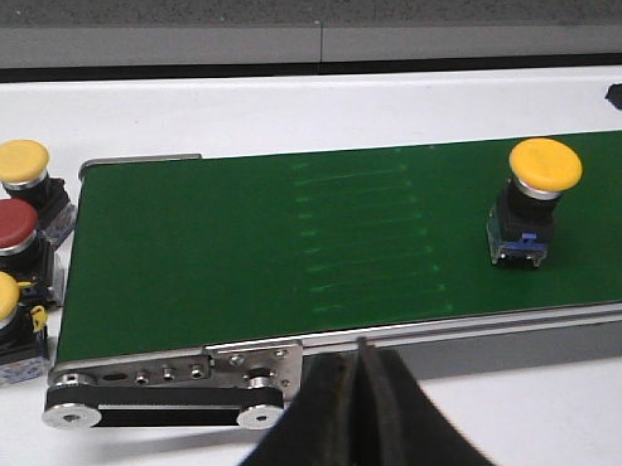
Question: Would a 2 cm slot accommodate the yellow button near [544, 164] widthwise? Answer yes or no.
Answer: No

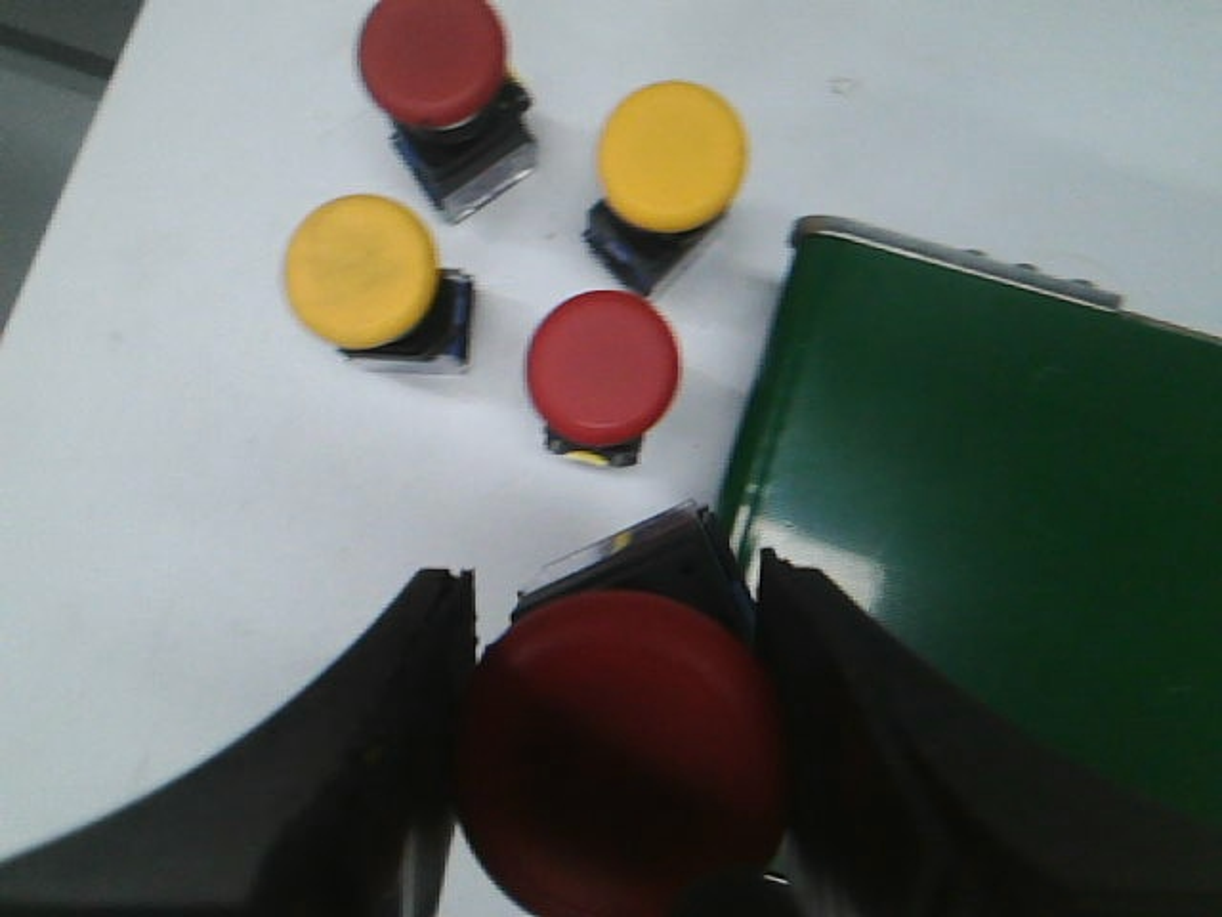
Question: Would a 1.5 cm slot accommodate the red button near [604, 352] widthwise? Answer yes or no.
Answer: No

